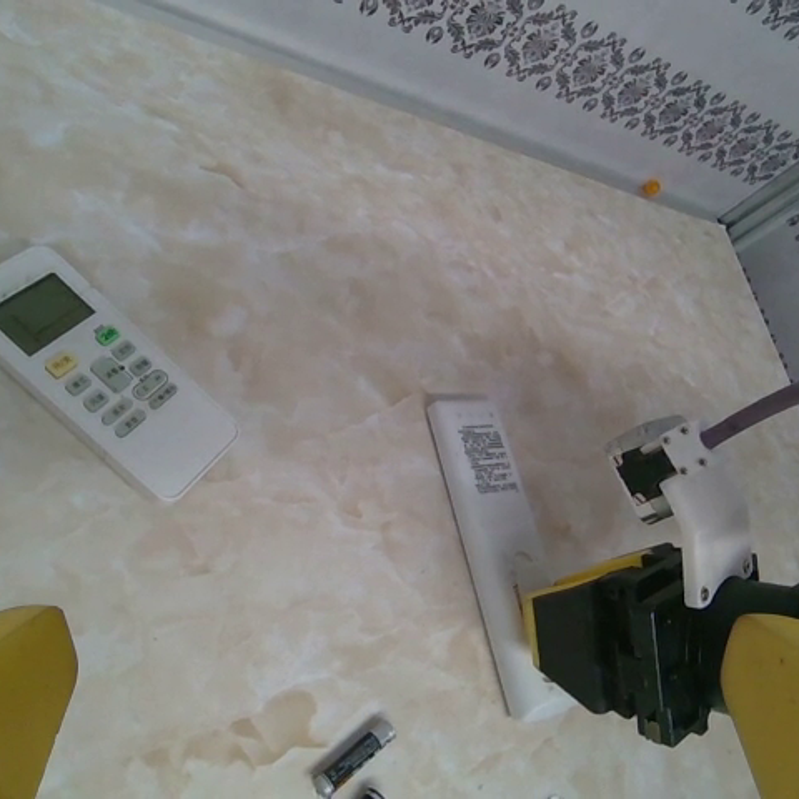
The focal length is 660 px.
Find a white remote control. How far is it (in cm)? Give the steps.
Position in the image: (35, 317)
Edge pixels: (51, 411), (132, 325)
Apparent size = √((132 - 51)² + (411 - 325)²) = 118 px
True size ≈ 5.5 cm
Distance from the camera = focal length · true size / apparent size = 660 · 5.5 / 118 = 30.8 cm
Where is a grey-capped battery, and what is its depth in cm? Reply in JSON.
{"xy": [373, 741], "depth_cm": 29.6}
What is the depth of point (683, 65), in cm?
58.5
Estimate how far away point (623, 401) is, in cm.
51.3
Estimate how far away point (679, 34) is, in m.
0.553
